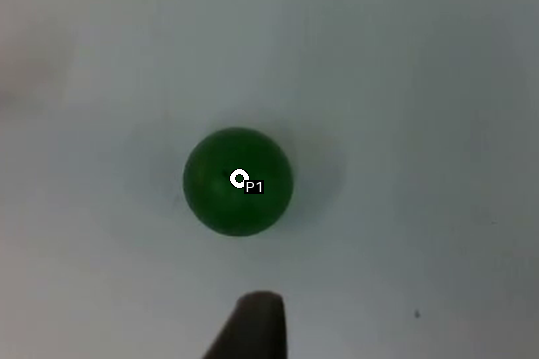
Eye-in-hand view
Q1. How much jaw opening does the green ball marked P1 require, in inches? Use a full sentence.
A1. To fit around the green ball marked P1, the fingers should spread 1.7 in.

